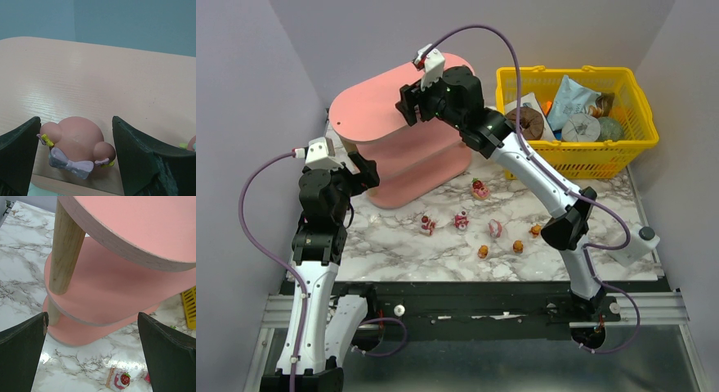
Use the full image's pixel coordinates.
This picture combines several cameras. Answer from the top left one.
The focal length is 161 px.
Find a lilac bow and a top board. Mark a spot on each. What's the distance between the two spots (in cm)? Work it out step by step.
Lilac bow: at (80, 166), depth: about 10.8 cm
Top board: at (94, 81), depth: about 19.8 cm
Offset across the image: about 6.8 cm
Depth offset = 19.8 - 10.8 = 9.0 cm
Total distance = sqrt(offset across the image^2 + depth offset^2) = sqrt(6.8^2 + 9.0^2) = 11.3 cm
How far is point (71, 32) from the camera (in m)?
0.672
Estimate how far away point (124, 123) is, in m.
0.119
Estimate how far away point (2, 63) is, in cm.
21.8
